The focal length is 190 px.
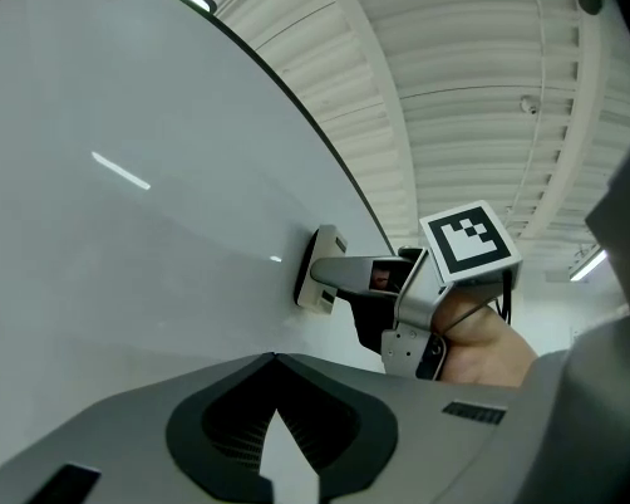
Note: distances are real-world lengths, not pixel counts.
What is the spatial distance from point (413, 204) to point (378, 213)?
0.482 metres

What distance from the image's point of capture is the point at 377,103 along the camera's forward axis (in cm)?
123.8

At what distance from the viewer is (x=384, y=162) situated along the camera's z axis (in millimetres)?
1738

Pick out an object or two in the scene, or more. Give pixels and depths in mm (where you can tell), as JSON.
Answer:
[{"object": "eraser", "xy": [325, 244], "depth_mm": 260}, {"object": "whiteboard", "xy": [70, 253]}]

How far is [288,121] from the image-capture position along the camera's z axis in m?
0.278

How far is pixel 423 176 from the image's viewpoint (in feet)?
5.805

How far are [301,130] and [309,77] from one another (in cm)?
134.8

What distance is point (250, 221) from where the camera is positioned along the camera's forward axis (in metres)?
0.212

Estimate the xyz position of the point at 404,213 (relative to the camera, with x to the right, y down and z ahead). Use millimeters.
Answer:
(1138, -483, 2338)

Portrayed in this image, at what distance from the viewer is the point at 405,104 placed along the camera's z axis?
1.189 meters

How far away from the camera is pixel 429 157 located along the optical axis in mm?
1557

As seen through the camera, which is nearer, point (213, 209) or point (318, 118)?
point (213, 209)

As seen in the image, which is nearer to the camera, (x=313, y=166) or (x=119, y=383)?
(x=119, y=383)

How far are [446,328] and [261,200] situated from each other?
23.4 cm

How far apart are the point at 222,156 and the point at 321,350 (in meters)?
0.339

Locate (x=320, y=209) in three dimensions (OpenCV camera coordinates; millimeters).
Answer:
(11, -76, 335)

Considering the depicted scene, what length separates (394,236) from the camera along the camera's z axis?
9.220 ft

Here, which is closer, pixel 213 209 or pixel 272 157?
pixel 213 209
